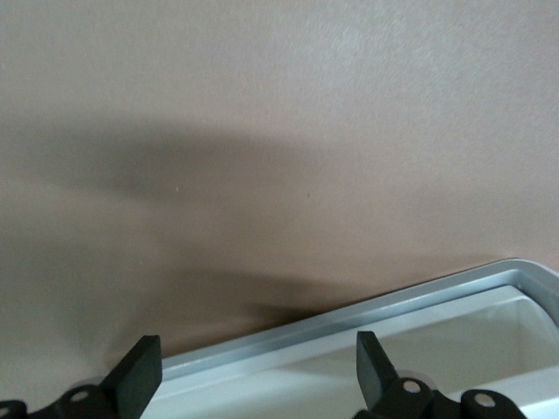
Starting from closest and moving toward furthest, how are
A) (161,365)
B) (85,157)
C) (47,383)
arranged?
1. (161,365)
2. (85,157)
3. (47,383)

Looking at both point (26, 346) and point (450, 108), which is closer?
point (450, 108)

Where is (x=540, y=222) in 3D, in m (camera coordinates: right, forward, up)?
(0.143, 0.186, -0.005)

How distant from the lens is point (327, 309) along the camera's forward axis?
0.204 m

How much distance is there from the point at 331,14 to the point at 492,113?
93 millimetres

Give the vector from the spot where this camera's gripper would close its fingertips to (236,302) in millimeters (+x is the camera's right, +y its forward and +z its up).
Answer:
(-17, 37, 9)

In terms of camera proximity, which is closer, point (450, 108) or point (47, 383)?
point (450, 108)

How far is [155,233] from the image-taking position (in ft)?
0.611

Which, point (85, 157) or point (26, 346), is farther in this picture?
point (26, 346)

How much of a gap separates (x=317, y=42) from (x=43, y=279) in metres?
0.199

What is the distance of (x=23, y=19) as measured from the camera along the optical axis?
0.494ft

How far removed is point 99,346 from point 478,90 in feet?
0.853

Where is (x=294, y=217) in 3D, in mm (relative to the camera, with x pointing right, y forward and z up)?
(7, 184, -2)

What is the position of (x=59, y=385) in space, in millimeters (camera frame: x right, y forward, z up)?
(-147, 223, -114)

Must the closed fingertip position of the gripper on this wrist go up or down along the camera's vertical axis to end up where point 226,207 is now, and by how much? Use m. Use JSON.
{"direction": "up", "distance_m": 0.065}

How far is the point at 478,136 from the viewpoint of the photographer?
170mm

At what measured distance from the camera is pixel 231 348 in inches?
7.80

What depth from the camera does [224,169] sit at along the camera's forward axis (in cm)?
17.5

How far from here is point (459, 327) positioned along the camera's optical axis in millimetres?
181

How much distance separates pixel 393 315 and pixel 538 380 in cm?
6.7

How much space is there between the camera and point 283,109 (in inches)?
6.50

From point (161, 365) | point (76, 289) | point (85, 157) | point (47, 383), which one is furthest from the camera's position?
point (47, 383)

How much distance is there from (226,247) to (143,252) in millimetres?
47

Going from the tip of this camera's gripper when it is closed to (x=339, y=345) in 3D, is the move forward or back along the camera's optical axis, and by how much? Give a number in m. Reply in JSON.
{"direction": "forward", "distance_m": 0.026}

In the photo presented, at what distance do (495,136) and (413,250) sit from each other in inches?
2.83

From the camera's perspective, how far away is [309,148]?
0.172 meters

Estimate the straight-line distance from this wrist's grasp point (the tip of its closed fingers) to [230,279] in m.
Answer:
0.045
